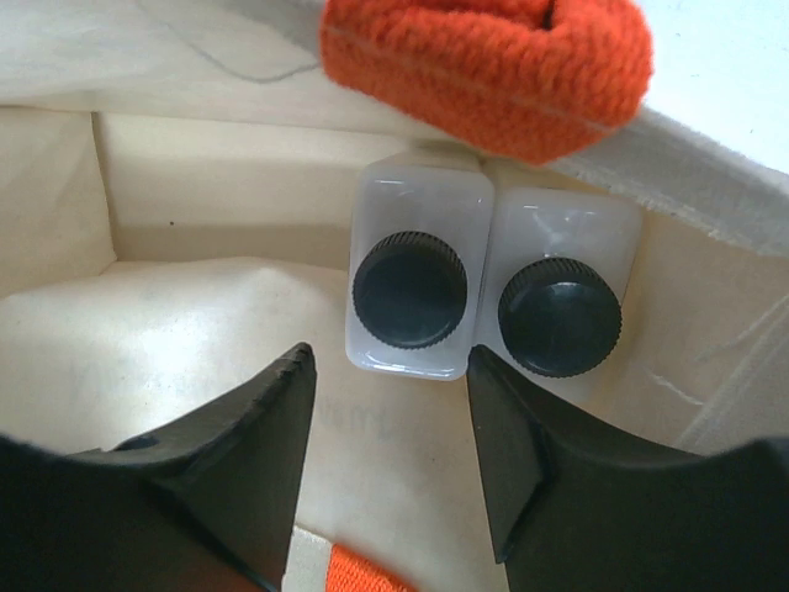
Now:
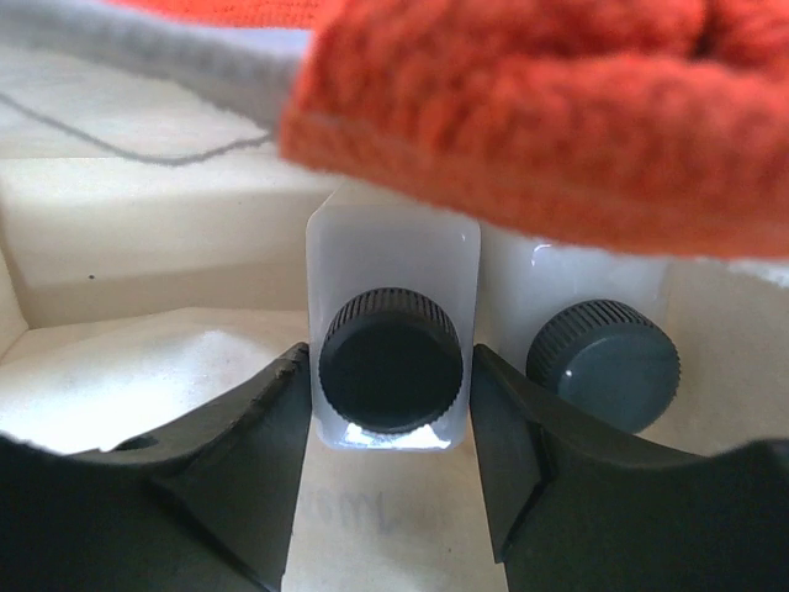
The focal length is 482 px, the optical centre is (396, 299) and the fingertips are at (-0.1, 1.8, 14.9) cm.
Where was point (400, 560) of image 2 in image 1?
[392, 462]
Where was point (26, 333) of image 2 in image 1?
[114, 263]
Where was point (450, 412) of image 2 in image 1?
[453, 341]
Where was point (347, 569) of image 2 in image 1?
[348, 465]
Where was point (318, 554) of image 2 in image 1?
[327, 452]
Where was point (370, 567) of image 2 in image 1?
[367, 464]
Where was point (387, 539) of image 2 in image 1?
[385, 444]
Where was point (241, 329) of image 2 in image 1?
[290, 271]
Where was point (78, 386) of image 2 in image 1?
[154, 300]
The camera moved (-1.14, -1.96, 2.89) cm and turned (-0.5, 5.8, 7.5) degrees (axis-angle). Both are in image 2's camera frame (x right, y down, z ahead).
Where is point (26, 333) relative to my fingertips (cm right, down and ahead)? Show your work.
Same point in image 1: (114, 263)
Lens distortion: small
Corrected for the turn = (114, 263) rotated by (0.5, -5.8, -7.5) degrees = (41, 299)
Shift in y = 299 - 333 = -34 px
Pixels from centre = 299 - 299 = 0 px
Depth = (focal length · move down - pixels from centre · move ahead) / shift = (482 · (-1.96) - 0 · 2.89) / (-34) = (-944.72 - 0) / (-34) = -944.72 / (-34) = 27.8 cm
Right of the camera ≈ -21.7 cm
Down from the camera ≈ 2.0 cm
Offset = (right, down, depth) - fingertips = (-21.7, 2.0, 27.8) - (-0.1, 1.8, 14.9) = (-21.6, 0.2, 12.9) cm
Between the fingers? no
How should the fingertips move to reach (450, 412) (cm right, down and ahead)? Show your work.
Same point in image 1: (453, 341)
Lens distortion: small
Corrected for the turn = (453, 341) rotated by (0.5, -5.8, -7.5) degrees = (409, 332)
Shift in y = 332 - 412 = -80 px
Pixels from centre = 332 - 299 = 33 px
Depth = (focal length · move down - pixels from centre · move ahead) / shift = (482 · (-1.96) - 33 · 2.89) / (-80) = (-944.72 - 95.37) / (-80) = -1040.09 / (-80) = 13.0 cm
Right of the camera = (x - centre x) · depth / focal length = (450 - 396) · 13.0 / 482 = 1.5 cm
Down from the camera = (y - centre y) · depth / focal length = (412 - 299) · 13.0 / 482 = 3.0 cm
Offset = (right, down, depth) - fingertips = (1.5, 3.0, 13.0) - (-0.1, 1.8, 14.9) = (1.6, 1.2, -1.9) cm
Between the fingers? yes
